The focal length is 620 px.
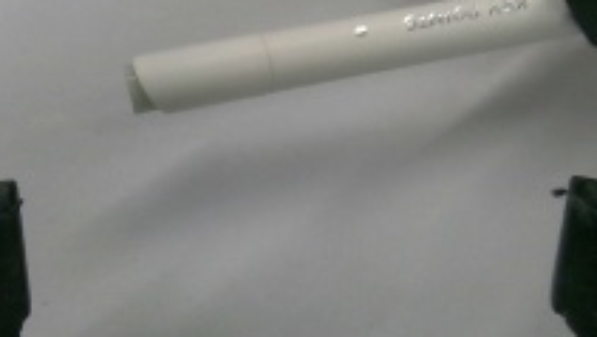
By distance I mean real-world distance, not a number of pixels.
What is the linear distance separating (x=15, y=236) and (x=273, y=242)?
7.0 cm

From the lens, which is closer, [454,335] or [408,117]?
[454,335]

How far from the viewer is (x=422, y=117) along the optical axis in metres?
0.171

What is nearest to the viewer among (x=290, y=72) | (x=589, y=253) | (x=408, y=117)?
(x=589, y=253)

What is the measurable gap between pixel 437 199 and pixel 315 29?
0.187 ft

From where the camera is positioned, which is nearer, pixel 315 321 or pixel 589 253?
pixel 589 253

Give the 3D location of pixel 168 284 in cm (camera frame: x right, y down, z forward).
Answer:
(-2.9, 2.6, 13.4)

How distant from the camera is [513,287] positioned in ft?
0.487

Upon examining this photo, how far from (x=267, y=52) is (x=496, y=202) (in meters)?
0.074

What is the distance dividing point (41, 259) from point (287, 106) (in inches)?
2.90

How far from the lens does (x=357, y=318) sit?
13.8 centimetres

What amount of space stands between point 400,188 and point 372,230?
0.015m

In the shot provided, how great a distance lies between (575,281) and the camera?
0.086 m

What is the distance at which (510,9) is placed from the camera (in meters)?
0.132

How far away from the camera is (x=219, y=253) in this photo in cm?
14.0

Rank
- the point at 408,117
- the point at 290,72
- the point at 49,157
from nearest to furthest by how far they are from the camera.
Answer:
the point at 290,72, the point at 49,157, the point at 408,117

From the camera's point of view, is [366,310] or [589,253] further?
[366,310]

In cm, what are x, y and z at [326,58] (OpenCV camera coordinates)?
(0.5, -2.2, 12.5)

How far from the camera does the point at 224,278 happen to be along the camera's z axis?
0.137m

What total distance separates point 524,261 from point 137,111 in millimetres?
97

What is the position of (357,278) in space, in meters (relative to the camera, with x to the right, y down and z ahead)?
(0.013, 0.025, 0.143)

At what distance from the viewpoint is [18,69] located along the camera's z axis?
158mm

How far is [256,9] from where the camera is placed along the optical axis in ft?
0.599
